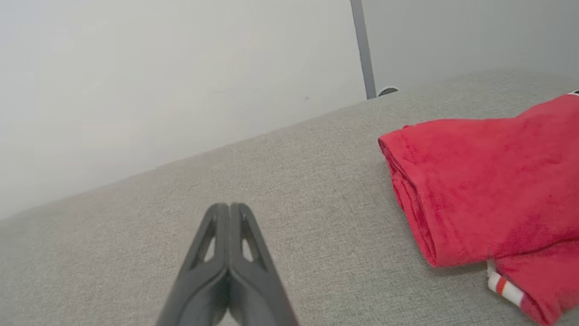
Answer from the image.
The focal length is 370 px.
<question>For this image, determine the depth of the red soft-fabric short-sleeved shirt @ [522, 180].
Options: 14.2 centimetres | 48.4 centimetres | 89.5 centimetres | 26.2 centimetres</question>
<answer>26.2 centimetres</answer>
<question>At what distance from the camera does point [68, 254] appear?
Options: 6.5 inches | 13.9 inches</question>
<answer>13.9 inches</answer>
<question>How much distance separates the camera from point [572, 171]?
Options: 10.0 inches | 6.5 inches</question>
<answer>10.0 inches</answer>
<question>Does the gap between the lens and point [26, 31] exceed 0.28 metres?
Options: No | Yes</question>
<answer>Yes</answer>
